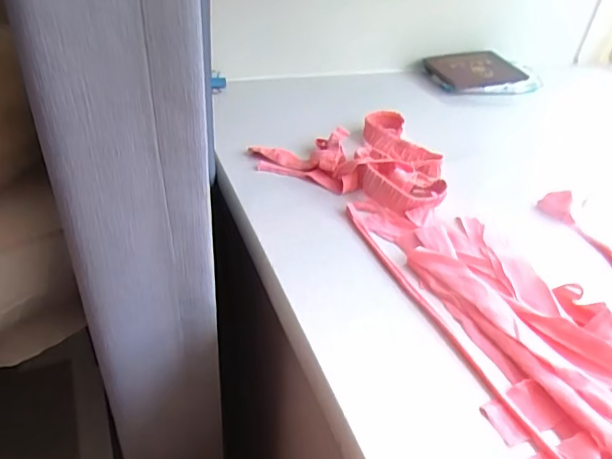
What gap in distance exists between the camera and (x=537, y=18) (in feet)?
3.093

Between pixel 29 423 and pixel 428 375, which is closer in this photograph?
pixel 428 375

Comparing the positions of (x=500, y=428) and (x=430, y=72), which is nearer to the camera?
(x=500, y=428)

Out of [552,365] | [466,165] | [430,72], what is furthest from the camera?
[466,165]

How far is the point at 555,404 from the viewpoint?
34.1 centimetres

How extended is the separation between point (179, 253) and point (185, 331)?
9.2 centimetres

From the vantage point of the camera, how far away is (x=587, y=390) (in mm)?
337

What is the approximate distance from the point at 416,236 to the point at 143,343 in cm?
26.3

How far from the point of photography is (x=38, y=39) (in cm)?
27.5

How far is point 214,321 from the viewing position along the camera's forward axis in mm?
454

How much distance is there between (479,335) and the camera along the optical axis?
0.399 m

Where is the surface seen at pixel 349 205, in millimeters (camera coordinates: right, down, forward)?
(45, -25, 517)

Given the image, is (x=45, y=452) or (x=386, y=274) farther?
(x=45, y=452)

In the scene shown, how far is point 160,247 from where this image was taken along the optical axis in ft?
1.239

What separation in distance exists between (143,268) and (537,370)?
0.298 meters

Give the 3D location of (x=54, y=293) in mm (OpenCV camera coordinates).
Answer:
(-273, 70, 565)

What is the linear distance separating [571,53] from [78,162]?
1.004 meters

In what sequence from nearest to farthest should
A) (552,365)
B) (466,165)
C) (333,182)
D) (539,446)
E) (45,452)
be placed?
(539,446), (552,365), (333,182), (466,165), (45,452)

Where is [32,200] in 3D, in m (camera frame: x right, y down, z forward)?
(-0.261, -0.028, 0.498)

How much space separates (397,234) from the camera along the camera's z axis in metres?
0.489

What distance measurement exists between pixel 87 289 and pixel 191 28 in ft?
0.701

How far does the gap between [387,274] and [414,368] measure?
0.302 ft

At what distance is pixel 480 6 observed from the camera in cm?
88.3
